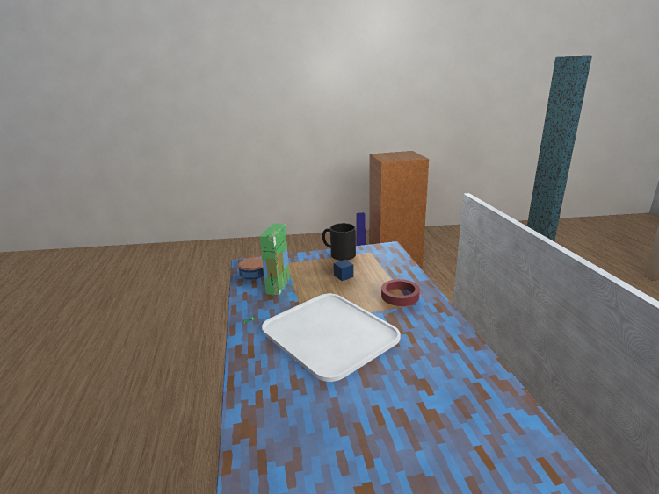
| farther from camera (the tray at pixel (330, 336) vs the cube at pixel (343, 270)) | the cube |
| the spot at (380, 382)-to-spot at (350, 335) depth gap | 13.6 cm |
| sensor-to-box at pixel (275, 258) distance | 107.9 cm |
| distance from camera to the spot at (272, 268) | 109.4 cm |
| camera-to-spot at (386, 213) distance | 283.8 cm |
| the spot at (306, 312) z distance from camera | 103.5 cm |
